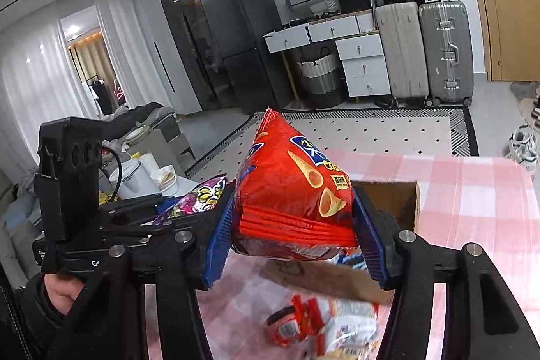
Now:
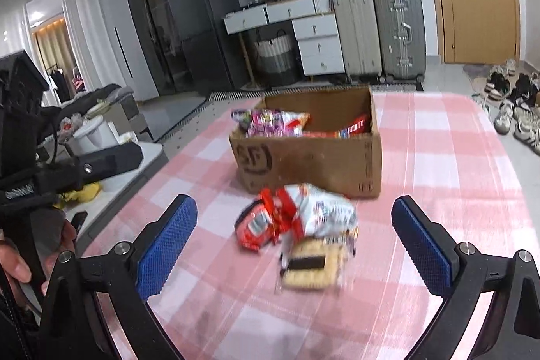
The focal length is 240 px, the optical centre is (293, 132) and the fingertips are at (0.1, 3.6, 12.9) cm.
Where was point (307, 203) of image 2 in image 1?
[333, 324]
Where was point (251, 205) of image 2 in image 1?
[283, 311]
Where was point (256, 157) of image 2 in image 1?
[289, 265]
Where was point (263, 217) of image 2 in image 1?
[292, 326]
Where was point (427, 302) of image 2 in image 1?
out of view
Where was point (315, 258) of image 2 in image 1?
out of view
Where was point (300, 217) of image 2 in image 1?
[324, 334]
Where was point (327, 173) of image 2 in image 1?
[358, 287]
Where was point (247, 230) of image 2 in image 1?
[277, 332]
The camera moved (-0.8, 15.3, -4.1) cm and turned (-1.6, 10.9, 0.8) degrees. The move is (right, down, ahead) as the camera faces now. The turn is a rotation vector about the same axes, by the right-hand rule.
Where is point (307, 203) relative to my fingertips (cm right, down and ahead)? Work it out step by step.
Same point in image 1: (333, 324)
Lens distortion: too large to triangulate
Estimated depth ≈ 28.4 cm
Right of the camera ≈ 1.7 cm
Down from the camera ≈ 8.7 cm
From the fingertips = (right, down, depth) − fingertips = (1.7, 8.7, 28.4) − (0.1, 3.6, 12.9) = (1.6, 5.1, 15.5) cm
If I closed now, would that point be between the fingertips? no
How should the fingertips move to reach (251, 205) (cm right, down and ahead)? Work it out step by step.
Same point in image 1: (283, 311)
Lens distortion: too large to triangulate
Estimated depth ≈ 32.6 cm
Right of the camera ≈ -6.0 cm
Down from the camera ≈ 10.4 cm
From the fingertips = (right, down, depth) − fingertips = (-6.0, 10.4, 32.6) − (0.1, 3.6, 12.9) = (-6.1, 6.8, 19.7) cm
If I closed now, would that point be between the fingertips? no
